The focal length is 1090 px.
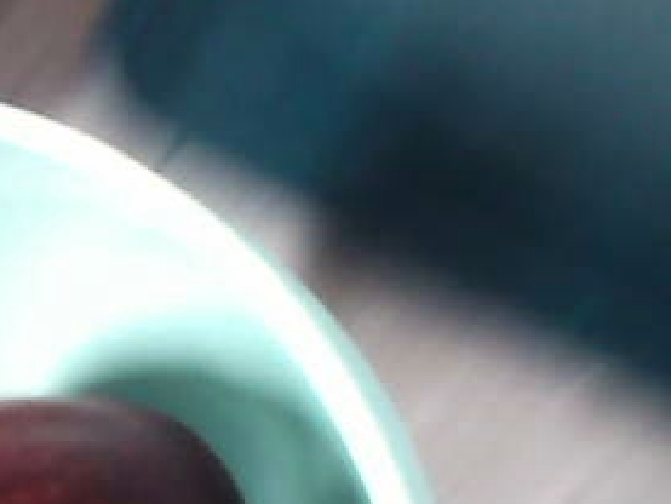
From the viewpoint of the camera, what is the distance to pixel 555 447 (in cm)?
20.9

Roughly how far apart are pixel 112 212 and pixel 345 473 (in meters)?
0.042

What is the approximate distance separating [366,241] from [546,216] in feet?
0.123

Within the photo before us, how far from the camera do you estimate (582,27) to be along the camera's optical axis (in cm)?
22.1

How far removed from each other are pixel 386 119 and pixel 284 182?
0.026 m

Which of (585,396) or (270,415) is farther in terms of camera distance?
(585,396)

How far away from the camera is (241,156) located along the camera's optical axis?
242 millimetres

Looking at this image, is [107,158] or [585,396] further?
[585,396]

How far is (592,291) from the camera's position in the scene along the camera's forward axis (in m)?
0.209

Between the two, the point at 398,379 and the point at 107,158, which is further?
the point at 398,379

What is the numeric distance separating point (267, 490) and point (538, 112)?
0.110 m

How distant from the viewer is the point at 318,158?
23.5cm

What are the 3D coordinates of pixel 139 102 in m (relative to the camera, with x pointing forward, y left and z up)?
(0.253, 0.044, 0.033)

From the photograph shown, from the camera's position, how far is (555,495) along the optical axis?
207mm

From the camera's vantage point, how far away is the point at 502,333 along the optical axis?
0.217 metres

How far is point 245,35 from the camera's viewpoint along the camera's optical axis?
248mm

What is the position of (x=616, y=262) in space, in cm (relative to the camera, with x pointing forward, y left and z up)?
(20.9, -5.5, -0.2)

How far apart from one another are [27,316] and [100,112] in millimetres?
122

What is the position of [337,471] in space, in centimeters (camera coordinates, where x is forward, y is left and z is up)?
(13.4, 0.0, -2.7)

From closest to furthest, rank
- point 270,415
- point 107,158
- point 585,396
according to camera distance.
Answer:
point 107,158 → point 270,415 → point 585,396

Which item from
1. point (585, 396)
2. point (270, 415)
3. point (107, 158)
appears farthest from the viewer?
point (585, 396)

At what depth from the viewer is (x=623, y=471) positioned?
204 millimetres

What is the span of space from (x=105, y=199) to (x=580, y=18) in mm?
128
